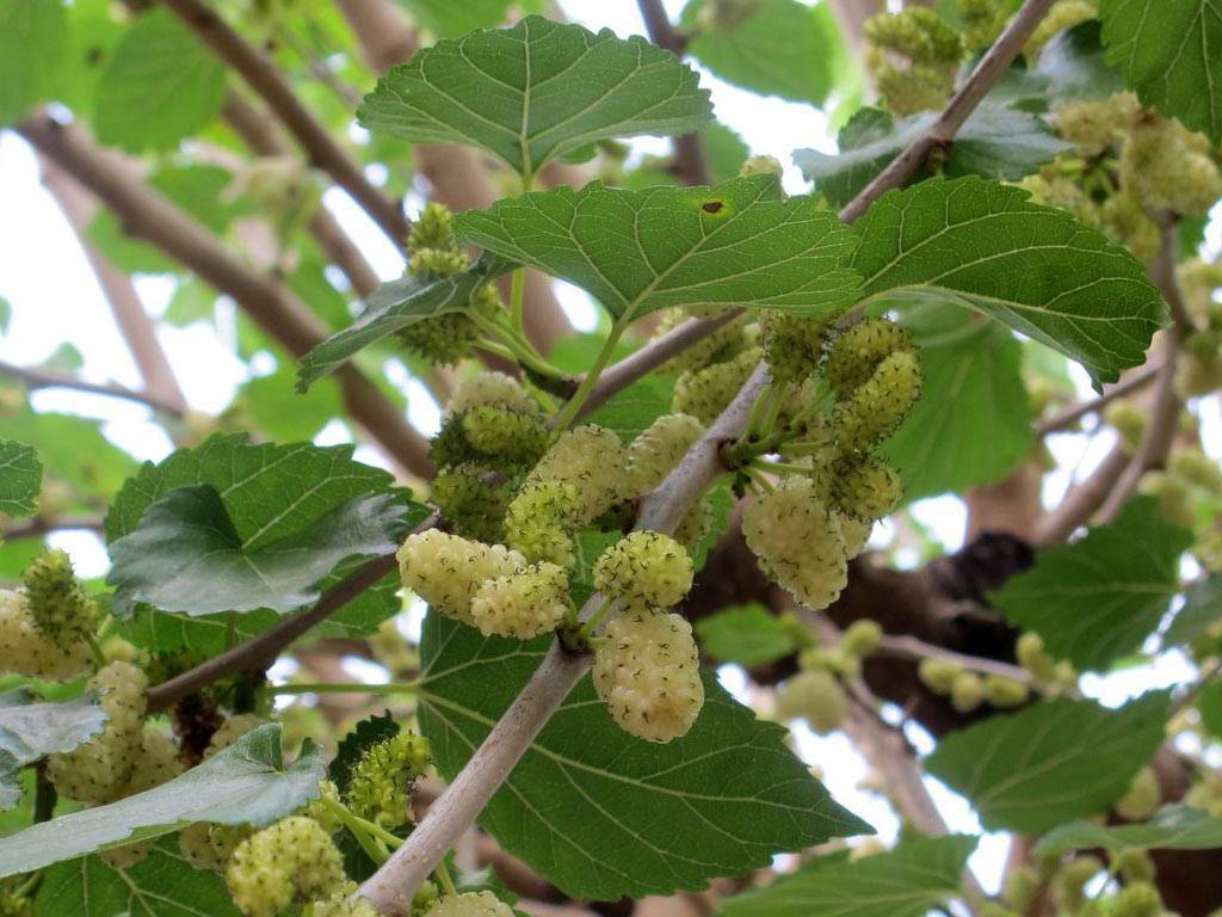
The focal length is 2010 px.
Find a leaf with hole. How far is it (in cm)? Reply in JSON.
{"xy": [678, 245], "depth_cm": 35.1}
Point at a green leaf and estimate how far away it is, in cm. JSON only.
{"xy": [621, 777], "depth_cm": 37.8}
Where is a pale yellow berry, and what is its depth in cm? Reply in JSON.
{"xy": [650, 675], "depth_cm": 31.2}
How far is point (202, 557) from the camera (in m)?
0.376
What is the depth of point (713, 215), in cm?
34.3
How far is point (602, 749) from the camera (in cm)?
37.7
